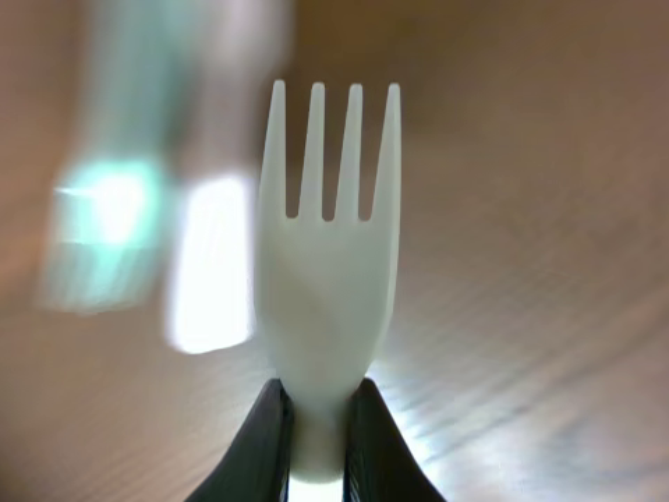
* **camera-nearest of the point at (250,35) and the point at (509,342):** The point at (250,35).
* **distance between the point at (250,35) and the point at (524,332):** 157 mm.
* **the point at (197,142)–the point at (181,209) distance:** 26 mm.
